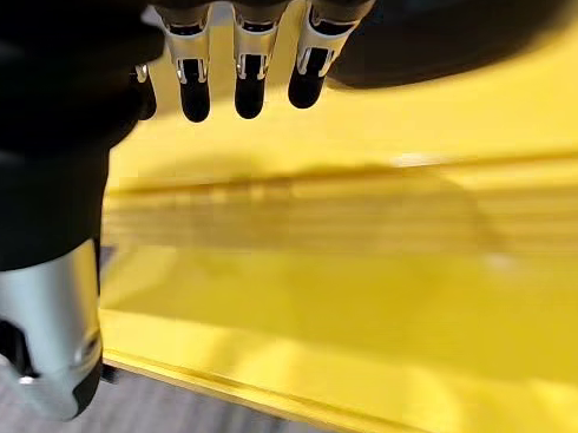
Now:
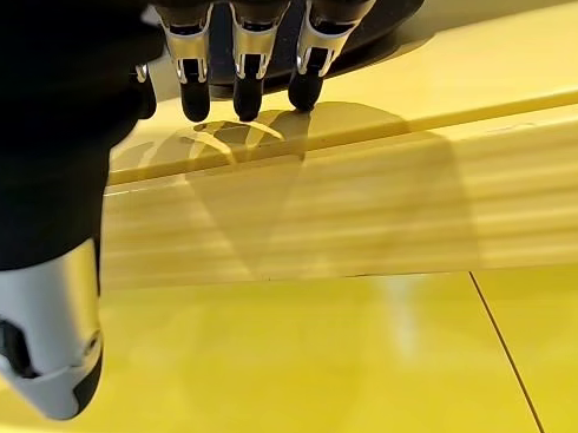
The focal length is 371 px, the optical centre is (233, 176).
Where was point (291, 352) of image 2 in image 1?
[400, 282]
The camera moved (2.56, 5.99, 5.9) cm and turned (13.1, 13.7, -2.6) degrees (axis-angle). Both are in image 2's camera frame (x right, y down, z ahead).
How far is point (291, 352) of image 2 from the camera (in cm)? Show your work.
Match in image 1: (400, 282)
Lens distortion: small
With the camera's turn undone = (400, 282) rotated by (-13.1, -13.7, 2.6) degrees = (305, 376)
Disparity in y = 376 - 352 = 24 px
Pixels from centre = 376 - 176 = 200 px
Depth = (focal length * move down - pixels from centre * move ahead) / disparity = (371 * 5.99 - 200 * 5.9) / 24 = (2222.29 - 1180) / 24 = 1042.29 / 24 = 43.4 cm
